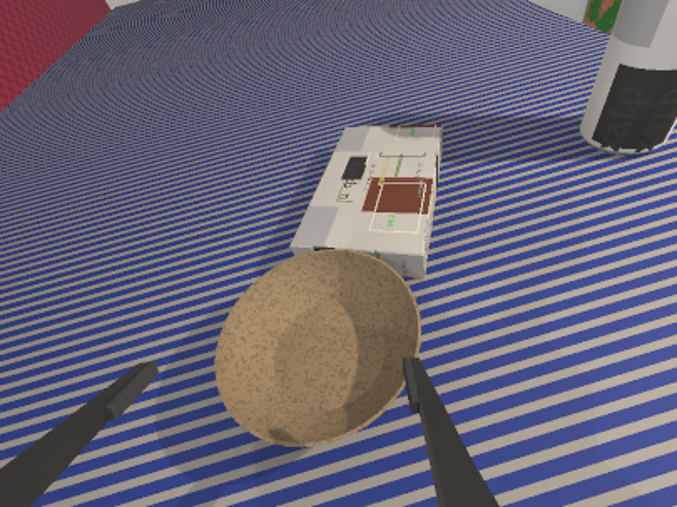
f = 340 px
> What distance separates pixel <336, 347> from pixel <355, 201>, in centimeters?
9.0 cm.
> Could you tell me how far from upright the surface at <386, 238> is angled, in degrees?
90°.
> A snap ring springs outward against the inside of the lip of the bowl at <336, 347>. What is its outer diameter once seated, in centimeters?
8.9 cm.
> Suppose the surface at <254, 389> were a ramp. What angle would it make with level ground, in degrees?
47°.
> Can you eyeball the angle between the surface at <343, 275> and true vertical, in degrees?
40°.
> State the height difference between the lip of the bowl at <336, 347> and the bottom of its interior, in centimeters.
2.2 cm.
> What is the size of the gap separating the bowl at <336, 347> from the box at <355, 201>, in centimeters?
0.7 cm.
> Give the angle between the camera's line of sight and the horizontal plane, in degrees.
48°.
